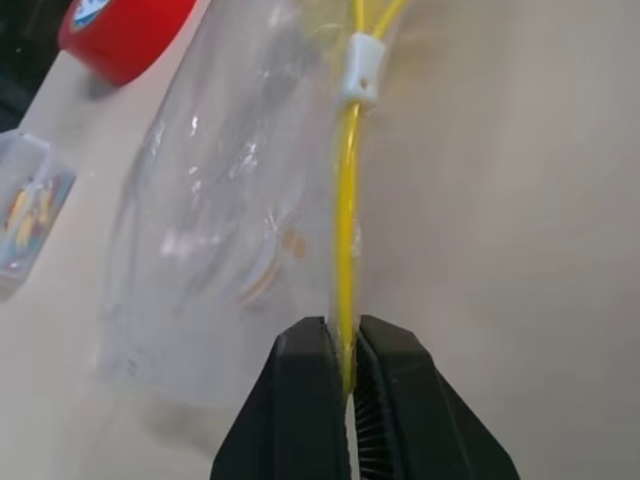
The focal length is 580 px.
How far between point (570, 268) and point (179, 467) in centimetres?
13.7

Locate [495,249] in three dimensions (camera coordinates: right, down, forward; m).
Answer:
(0.045, 0.003, 0.150)

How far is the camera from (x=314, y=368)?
0.245ft

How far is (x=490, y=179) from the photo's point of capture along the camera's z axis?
0.161 m

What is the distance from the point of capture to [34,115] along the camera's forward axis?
53.1 cm

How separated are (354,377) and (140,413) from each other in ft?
0.515

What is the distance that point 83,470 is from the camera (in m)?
0.222

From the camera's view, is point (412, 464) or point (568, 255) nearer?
point (412, 464)

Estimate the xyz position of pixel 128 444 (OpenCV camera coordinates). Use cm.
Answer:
(-7.4, 7.9, 21.1)

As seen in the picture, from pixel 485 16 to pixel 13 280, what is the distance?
0.325 m

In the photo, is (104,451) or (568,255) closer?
(568,255)

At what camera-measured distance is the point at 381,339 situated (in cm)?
8.3

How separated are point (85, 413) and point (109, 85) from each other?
27.9 centimetres

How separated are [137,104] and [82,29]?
0.066 metres

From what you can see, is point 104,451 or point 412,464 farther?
point 104,451

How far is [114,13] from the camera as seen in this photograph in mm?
376

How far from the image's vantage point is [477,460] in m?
0.065

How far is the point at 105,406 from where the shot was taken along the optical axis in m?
0.233

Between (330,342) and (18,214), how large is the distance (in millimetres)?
379

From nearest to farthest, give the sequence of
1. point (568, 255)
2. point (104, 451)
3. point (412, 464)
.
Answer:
point (412, 464) < point (568, 255) < point (104, 451)

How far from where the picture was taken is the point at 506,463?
0.065 m

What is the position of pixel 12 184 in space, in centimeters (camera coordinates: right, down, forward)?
(-23.7, -4.4, 42.9)

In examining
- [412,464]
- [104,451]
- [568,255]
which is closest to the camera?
[412,464]
